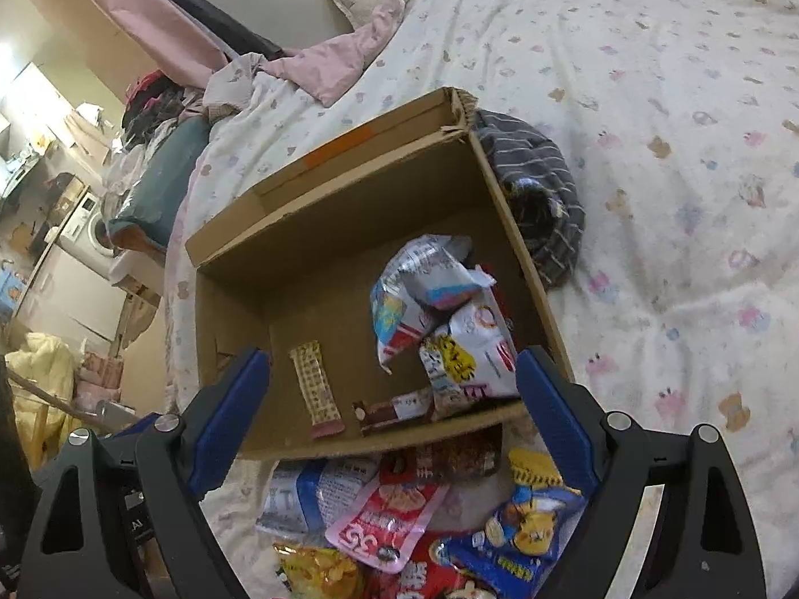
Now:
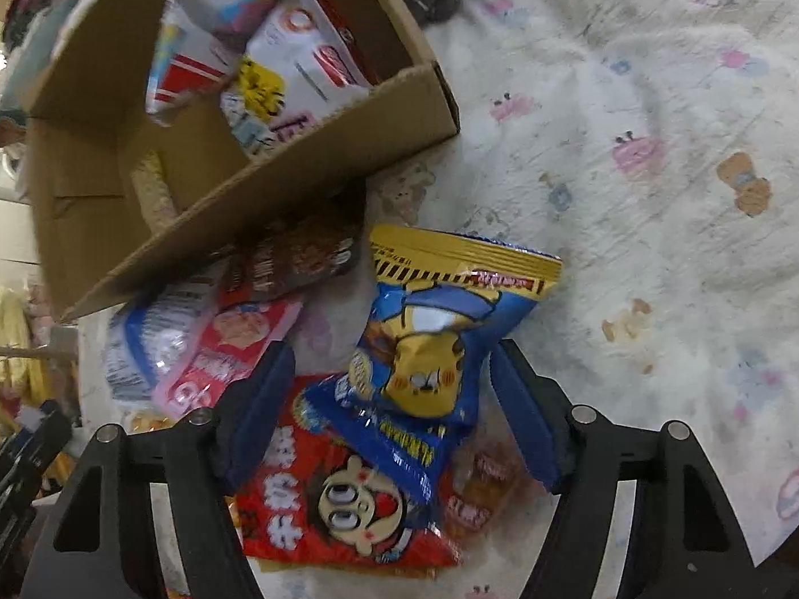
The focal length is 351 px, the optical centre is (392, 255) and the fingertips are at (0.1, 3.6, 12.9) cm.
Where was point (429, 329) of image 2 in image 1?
[544, 509]
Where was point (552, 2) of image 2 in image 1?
[635, 279]
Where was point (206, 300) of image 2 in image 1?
[370, 474]
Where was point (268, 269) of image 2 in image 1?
[429, 463]
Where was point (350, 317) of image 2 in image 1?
[478, 498]
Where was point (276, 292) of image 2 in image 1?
[435, 479]
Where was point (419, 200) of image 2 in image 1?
[536, 430]
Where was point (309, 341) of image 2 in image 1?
[446, 510]
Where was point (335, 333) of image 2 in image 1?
[465, 506]
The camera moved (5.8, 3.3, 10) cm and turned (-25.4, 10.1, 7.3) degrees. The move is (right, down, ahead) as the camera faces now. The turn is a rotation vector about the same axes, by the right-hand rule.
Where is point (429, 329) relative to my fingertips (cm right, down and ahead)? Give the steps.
Same point in image 1: (544, 509)
Lens distortion: too large to triangulate
Estimated depth ~ 11.1 cm
Right of the camera = (x - centre x) * depth / focal length = (429 - 392) * 11.1 / 351 = 1.2 cm
Down from the camera = (y - centre y) * depth / focal length = (329 - 255) * 11.1 / 351 = 2.3 cm
Offset = (right, down, depth) - fingertips = (1.2, 2.3, 11.1) - (0.1, 3.6, 12.9) = (1.1, -1.3, -1.8) cm
Would closing now pinch that exact spot? maybe
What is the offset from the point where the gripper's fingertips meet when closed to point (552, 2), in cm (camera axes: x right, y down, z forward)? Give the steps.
Same point in image 1: (635, 279)
Lens distortion: too large to triangulate
Estimated depth ~ 14.6 cm
Right of the camera ~ 9.2 cm
Down from the camera ~ -14.5 cm
Offset = (right, down, depth) - fingertips = (9.2, -14.5, 14.6) - (0.1, 3.6, 12.9) = (9.1, -18.1, 1.7) cm
Would closing now pinch that exact spot? no
